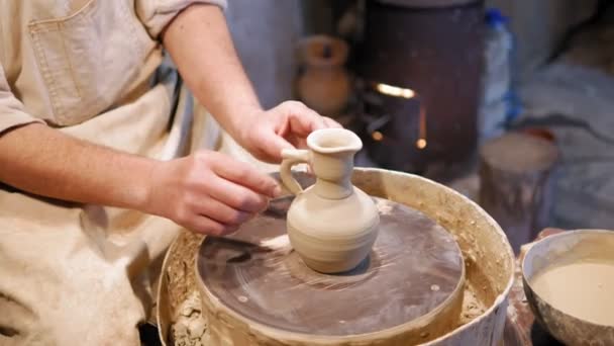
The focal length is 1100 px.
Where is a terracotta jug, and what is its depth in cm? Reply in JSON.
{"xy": [329, 204], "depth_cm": 119.0}
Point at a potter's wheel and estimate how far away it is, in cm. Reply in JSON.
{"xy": [343, 298], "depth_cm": 118.7}
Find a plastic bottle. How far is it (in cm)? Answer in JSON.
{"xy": [497, 77], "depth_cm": 274.5}
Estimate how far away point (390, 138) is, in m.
2.50
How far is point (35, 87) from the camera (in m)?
1.34
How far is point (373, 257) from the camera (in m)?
1.25
